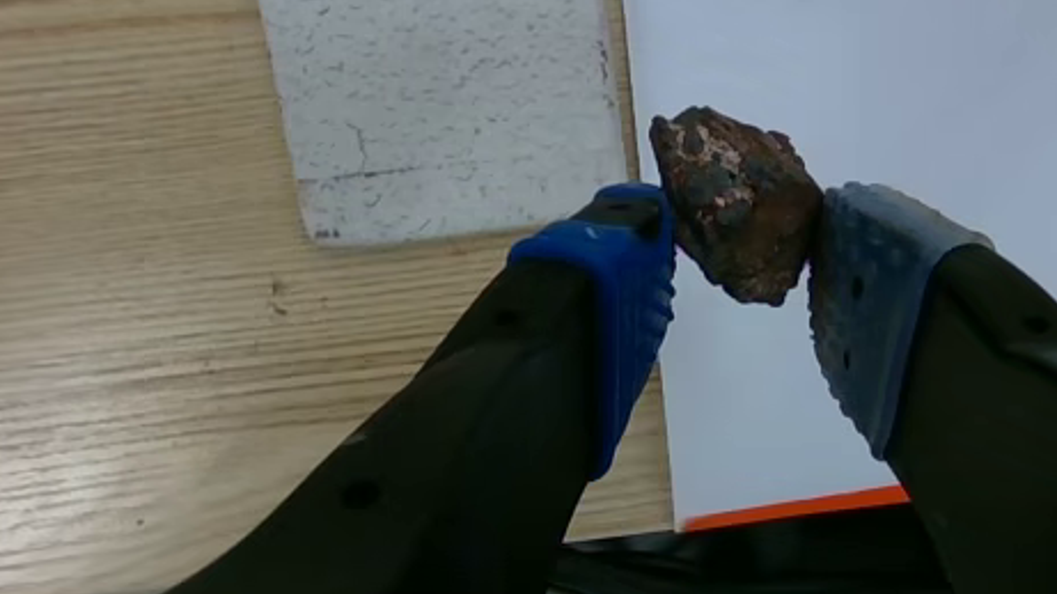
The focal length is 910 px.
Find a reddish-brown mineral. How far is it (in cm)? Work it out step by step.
Position in the image: (741, 191)
Opposite edges: (722, 116), (773, 304)
Apparent size = sqrt((773 - 722)^2 + (304 - 116)^2) = 195 px
Physical size: about 2.9 cm
Depth = focal length * physical size / apparent size = 910 * 2.9 / 195 = 13.5 cm
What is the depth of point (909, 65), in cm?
17.9
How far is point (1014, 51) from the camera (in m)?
0.18
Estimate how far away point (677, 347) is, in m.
0.19
